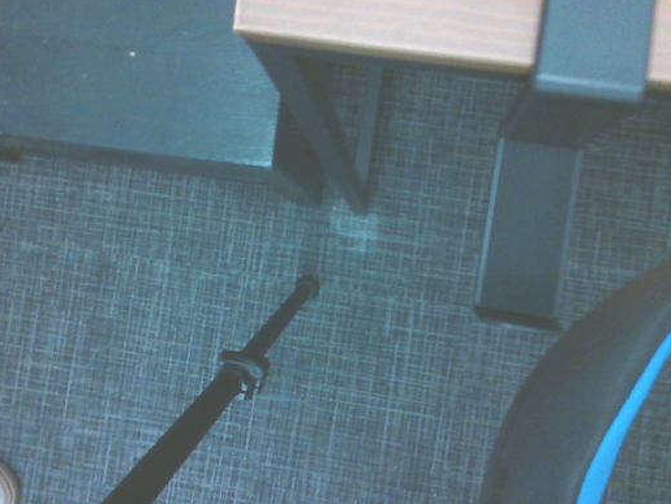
Prompt: In the actual world, the point at (590, 120) is how far from the point at (211, 255)? Tell me briefly.
Response: Looks like 31.3 inches.

Prompt: Estimate how far from the lens the point at (155, 365) is. Tell me briefly.
Response: Its depth is about 41.9 inches.

Prompt: How much distance separates the camera from the point at (352, 125)? Tell me briefly.
Response: Close to 41.6 inches.

Prompt: Q: distance between the gray floor @ (360, 451) and the point at (317, 429)? Tell me briefly.
Response: 2.5 inches or so.

Prompt: how far away is the point at (155, 365) from the point at (3, 193)
Tell me briefly.
Response: About 12.8 inches.

Prompt: Check whether the distance from the camera to the gray floor @ (360, 451) exceeds 50 inches. (Y/N)
Response: N

Prompt: is the point at (590, 120) behind the point at (211, 255) depth-wise
(Y/N)
Response: N

